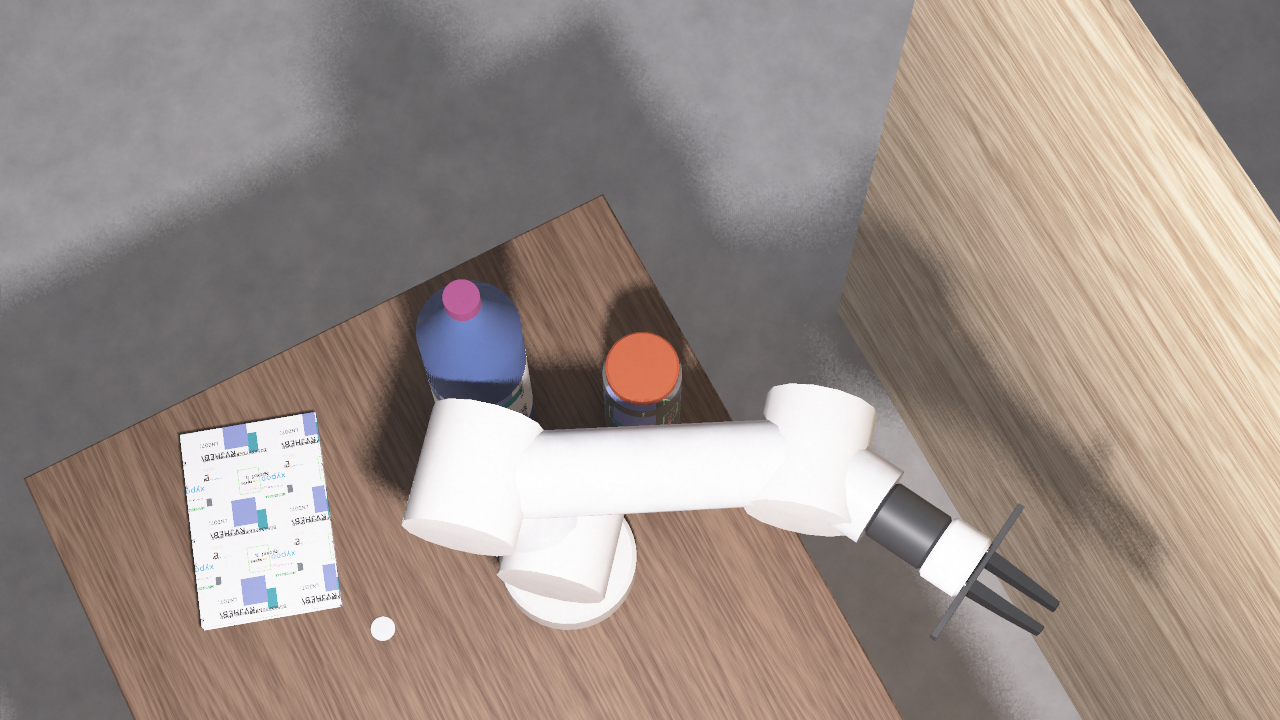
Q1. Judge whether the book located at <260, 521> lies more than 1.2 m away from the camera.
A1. Yes

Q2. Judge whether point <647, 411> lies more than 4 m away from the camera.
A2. No

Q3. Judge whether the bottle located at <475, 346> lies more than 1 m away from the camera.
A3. Yes

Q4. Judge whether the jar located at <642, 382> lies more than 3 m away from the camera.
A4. No

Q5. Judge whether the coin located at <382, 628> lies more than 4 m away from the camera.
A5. No

